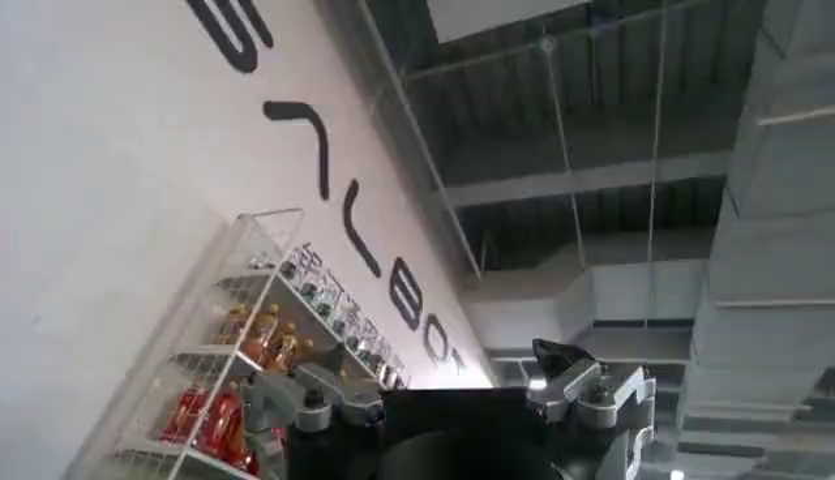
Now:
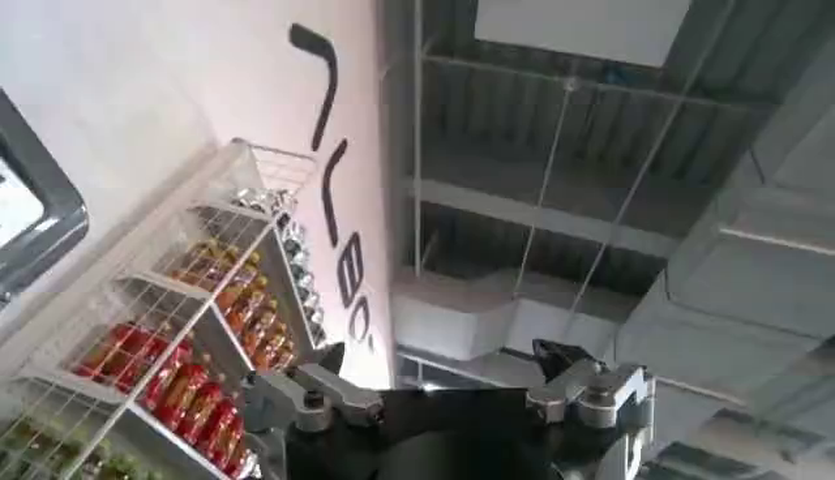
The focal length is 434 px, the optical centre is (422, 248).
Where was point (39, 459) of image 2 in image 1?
out of view
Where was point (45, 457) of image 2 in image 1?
out of view
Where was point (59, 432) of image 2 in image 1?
out of view
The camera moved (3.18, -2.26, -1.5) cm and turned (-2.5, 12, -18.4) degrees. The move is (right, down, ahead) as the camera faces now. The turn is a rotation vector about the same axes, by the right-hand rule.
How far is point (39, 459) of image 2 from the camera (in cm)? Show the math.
Same point in image 1: out of view, so can't triangulate
Estimated depth ≈ 68.6 cm
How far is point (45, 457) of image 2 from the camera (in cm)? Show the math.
Same point in image 1: out of view, so can't triangulate
Estimated depth ≈ 68.6 cm
